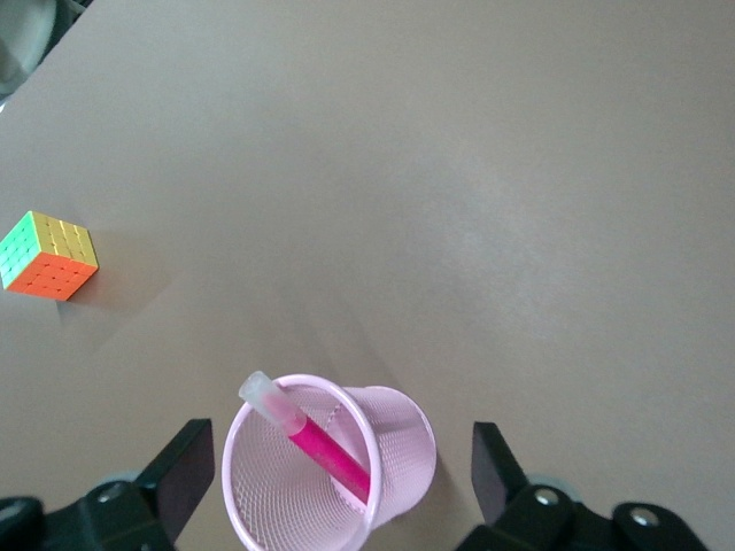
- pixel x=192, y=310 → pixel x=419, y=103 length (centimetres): 26.2
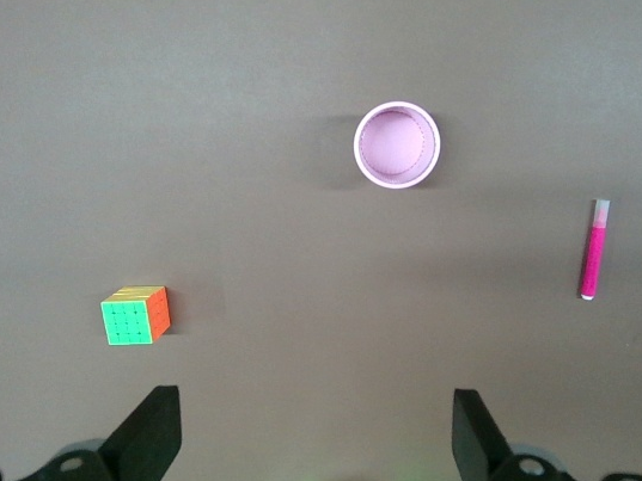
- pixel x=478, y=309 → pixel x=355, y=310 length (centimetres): 16.6
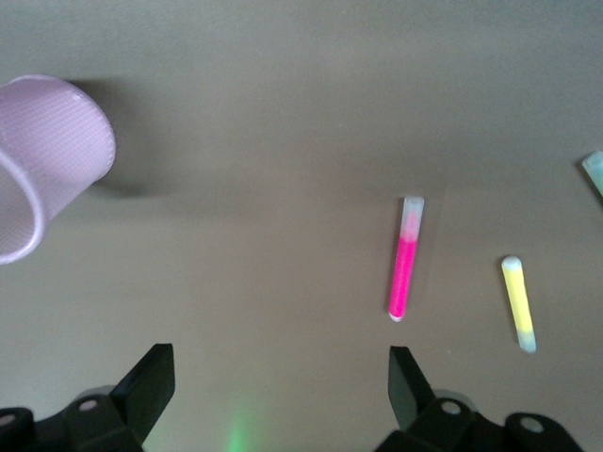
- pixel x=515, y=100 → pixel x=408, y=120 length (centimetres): 7.4
